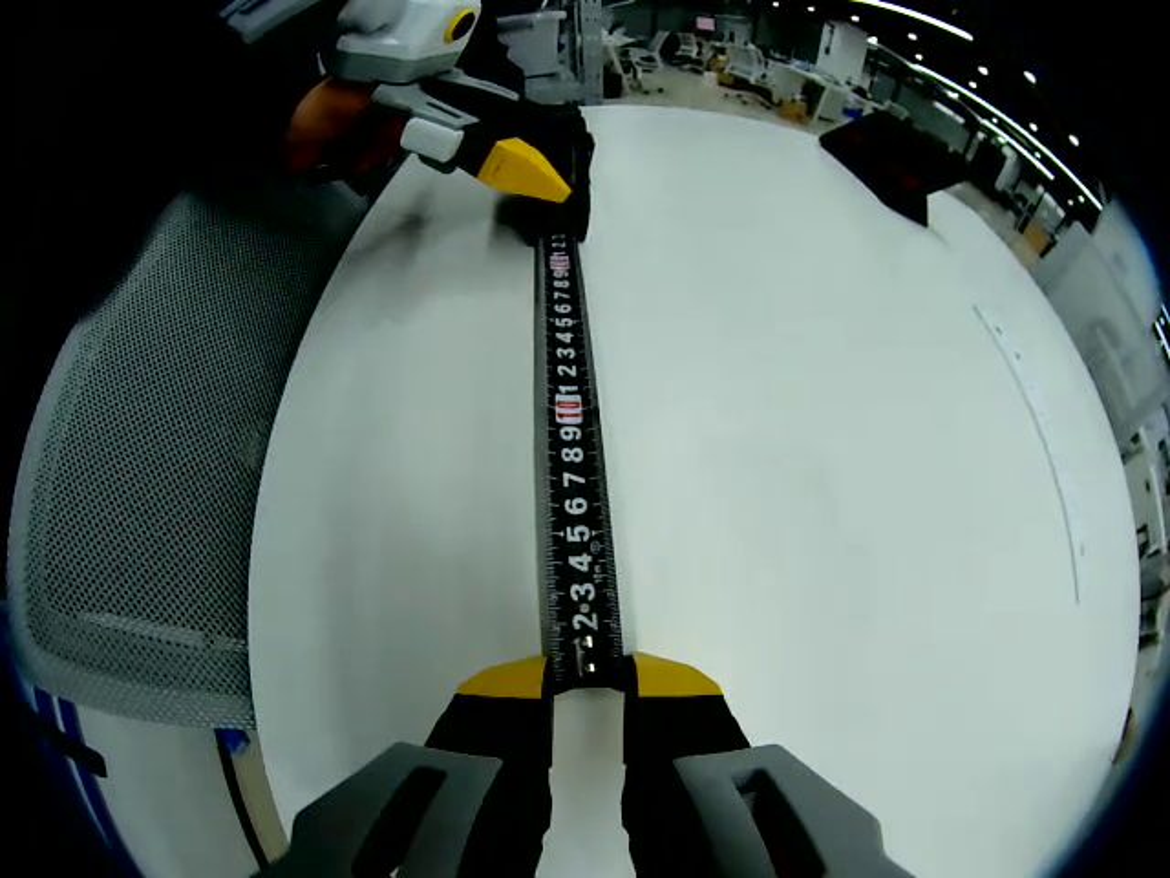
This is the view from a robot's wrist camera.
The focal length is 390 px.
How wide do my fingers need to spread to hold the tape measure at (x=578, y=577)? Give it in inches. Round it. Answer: 1 inch
